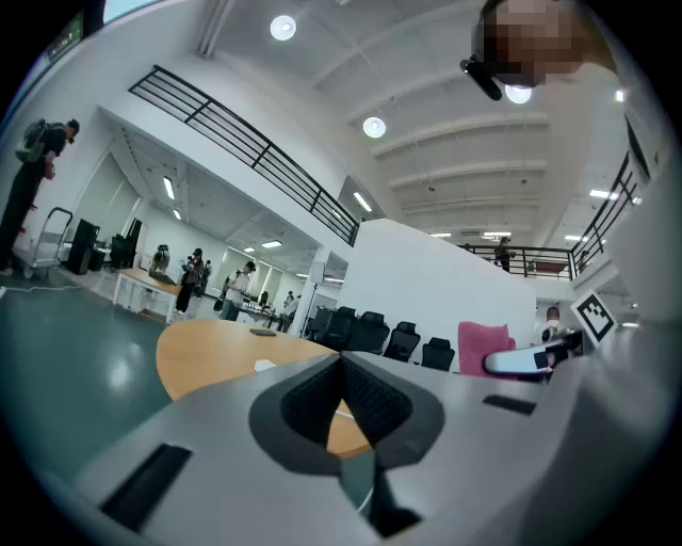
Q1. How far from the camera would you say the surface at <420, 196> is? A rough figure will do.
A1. approx. 5.2 metres

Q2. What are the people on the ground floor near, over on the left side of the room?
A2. They are standing near tables.

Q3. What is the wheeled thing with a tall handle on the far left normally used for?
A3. Moving heavy items around

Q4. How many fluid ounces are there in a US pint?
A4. 16 fluid ounces

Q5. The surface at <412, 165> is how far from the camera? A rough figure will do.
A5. approx. 4.3 metres

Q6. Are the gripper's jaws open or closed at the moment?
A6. The gripper looks partly open, with a gap between its two dark jaws.

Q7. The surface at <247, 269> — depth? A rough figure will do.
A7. approx. 2.9 metres

